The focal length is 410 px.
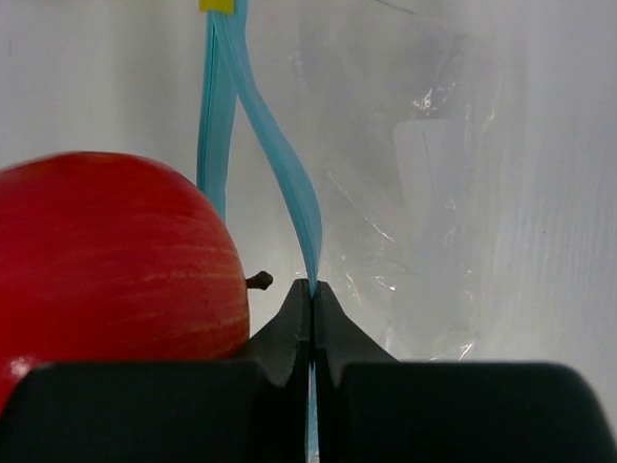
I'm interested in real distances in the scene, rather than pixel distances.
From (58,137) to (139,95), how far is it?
84 millimetres

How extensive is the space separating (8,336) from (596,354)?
30.0cm

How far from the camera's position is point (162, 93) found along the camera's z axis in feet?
1.019

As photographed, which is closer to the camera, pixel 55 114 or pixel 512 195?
pixel 512 195

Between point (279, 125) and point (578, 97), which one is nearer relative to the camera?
point (578, 97)

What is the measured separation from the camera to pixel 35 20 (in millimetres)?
334

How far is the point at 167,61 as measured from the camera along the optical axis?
30.7 cm

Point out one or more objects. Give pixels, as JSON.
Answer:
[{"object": "clear zip-top bag", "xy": [428, 191]}]

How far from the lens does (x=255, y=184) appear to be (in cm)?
29.8

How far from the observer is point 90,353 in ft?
0.237

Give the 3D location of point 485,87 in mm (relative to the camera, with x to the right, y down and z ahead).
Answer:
(109, -89, 252)

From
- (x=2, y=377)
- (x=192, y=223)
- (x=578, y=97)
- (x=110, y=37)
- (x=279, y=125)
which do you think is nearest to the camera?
(x=2, y=377)

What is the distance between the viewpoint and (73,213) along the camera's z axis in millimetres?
80

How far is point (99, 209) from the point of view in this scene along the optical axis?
0.270 ft

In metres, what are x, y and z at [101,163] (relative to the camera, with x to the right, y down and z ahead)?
(-0.046, -0.015, 0.092)

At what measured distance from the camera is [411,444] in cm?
3.0

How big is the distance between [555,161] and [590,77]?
0.051 metres

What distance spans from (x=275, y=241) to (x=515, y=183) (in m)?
0.164
